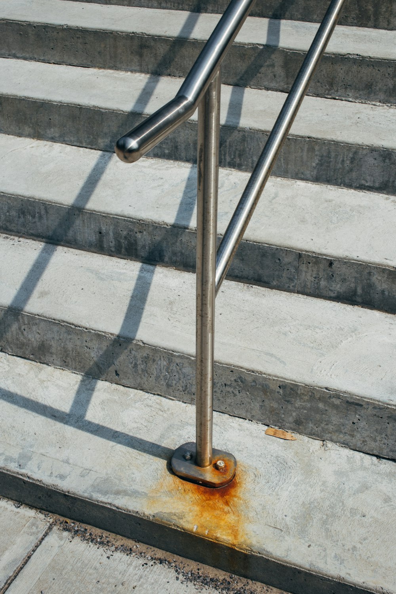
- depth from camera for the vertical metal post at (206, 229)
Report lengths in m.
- around 1.535 m
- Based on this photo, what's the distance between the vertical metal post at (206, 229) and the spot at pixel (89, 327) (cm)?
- around 63.1 cm
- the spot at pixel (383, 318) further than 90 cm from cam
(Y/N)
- Y
